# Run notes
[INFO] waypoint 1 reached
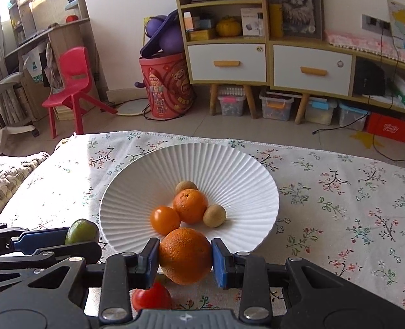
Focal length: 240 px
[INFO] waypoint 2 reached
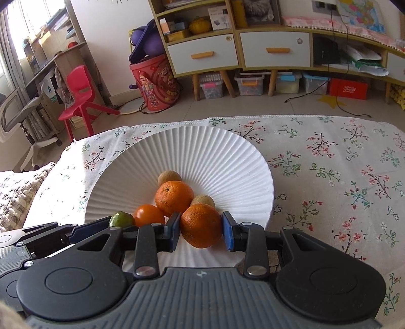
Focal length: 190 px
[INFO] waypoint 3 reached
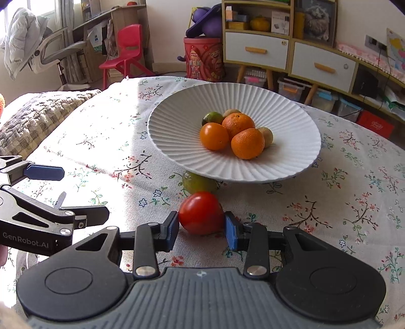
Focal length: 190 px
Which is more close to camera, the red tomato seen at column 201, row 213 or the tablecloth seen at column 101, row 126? red tomato
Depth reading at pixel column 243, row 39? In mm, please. 840
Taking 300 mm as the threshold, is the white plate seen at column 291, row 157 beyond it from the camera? no
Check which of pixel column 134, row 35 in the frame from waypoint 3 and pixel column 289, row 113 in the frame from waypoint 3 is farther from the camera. pixel column 134, row 35 in the frame from waypoint 3
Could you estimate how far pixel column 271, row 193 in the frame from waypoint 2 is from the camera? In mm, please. 160
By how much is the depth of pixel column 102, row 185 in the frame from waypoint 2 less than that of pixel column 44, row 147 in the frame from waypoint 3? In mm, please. 42
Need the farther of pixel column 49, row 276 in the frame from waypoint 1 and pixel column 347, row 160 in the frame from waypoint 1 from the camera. pixel column 347, row 160 in the frame from waypoint 1
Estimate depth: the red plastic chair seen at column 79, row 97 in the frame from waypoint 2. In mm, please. 1149
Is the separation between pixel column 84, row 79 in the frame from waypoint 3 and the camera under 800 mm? no
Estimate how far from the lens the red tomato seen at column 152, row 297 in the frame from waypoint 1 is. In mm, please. 188
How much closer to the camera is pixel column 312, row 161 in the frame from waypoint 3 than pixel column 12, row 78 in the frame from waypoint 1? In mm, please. 1064
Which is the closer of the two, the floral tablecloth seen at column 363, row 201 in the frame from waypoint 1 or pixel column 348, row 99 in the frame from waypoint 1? floral tablecloth seen at column 363, row 201 in the frame from waypoint 1
